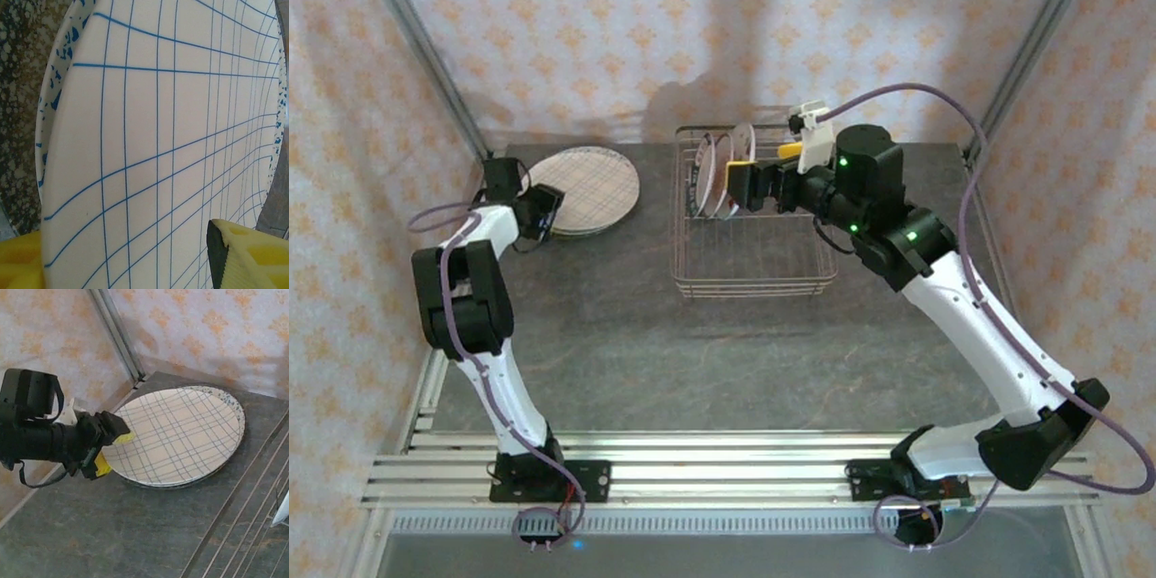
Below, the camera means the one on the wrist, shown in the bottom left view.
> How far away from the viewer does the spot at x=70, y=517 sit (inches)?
Roughly 26.5 inches
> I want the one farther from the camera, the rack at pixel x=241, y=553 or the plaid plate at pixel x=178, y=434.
The plaid plate
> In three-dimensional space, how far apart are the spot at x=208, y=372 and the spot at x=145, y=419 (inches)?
Roughly 6.9 inches
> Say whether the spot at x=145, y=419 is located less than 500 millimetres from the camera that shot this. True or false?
False
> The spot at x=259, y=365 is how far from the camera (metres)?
Roughly 0.651 metres
